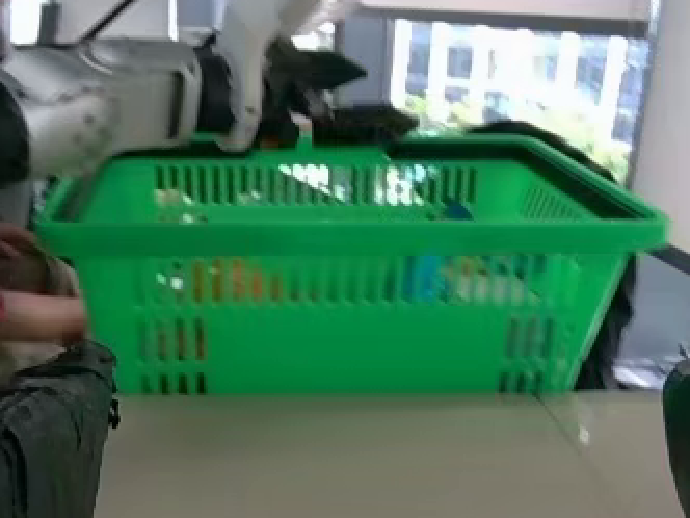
How far off is the spot at (69, 134) from whoever took this picture?
About 16.1 inches.

Along the viewing direction, how far away is the spot at (657, 5)?
About 46.1 inches.

Is the spot at (192, 308) less than 7.9 inches from the camera?
No.

From the viewpoint of this shot, is the spot at (204, 102) under 14 inches away?
No.

Judging from the image, how far is the spot at (204, 102) from the spot at (150, 279)?
About 4.2 inches.

distance from the spot at (192, 308) to the spot at (15, 439)?
About 16.1 inches.

Which of the spot at (15, 439) and the spot at (150, 279) is the camera farther from?
The spot at (150, 279).

